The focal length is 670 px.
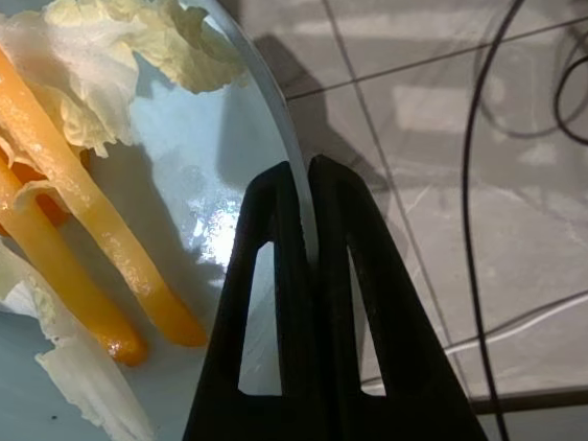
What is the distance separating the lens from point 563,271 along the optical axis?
749 millimetres

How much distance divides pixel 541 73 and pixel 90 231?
20.29 inches

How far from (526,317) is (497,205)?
18.8cm

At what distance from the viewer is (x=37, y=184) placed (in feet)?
0.474

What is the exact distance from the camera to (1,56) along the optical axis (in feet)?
0.433

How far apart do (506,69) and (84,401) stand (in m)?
0.508

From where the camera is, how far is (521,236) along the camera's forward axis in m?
0.717

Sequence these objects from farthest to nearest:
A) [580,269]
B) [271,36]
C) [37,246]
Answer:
1. [580,269]
2. [271,36]
3. [37,246]

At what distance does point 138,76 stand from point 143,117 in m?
0.013

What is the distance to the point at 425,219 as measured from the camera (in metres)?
0.710

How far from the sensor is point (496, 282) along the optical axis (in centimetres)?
77.1

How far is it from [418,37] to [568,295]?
37.8 centimetres

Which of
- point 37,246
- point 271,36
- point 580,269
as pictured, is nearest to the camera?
point 37,246

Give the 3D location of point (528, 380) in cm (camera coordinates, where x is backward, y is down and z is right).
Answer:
(-89.4, 20.7, 30.3)

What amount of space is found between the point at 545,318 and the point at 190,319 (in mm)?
729

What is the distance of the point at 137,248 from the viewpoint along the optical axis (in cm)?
14.8

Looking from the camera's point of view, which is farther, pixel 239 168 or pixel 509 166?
pixel 509 166

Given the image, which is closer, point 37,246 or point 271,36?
point 37,246

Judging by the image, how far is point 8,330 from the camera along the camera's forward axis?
17.2cm

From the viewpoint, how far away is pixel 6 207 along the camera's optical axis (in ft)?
0.468

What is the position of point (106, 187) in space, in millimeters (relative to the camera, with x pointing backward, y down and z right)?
(-154, -8, -44)

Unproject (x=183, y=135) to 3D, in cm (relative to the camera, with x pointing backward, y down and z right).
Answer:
(-15.1, -1.9, -2.5)
